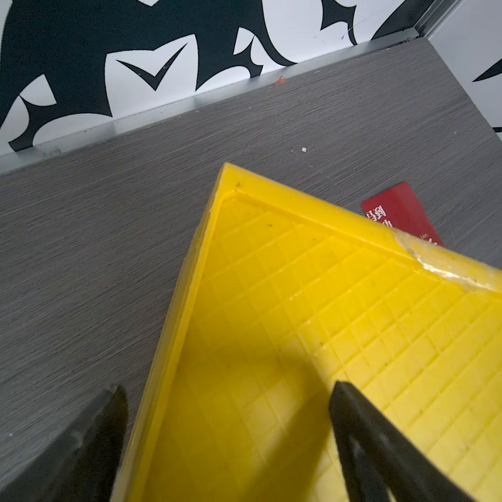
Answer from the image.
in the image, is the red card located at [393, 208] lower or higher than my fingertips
higher
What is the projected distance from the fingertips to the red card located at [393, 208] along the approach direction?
about 32.7 centimetres
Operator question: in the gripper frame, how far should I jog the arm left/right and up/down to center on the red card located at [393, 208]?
24.9 centimetres to the right, then 5.7 centimetres down
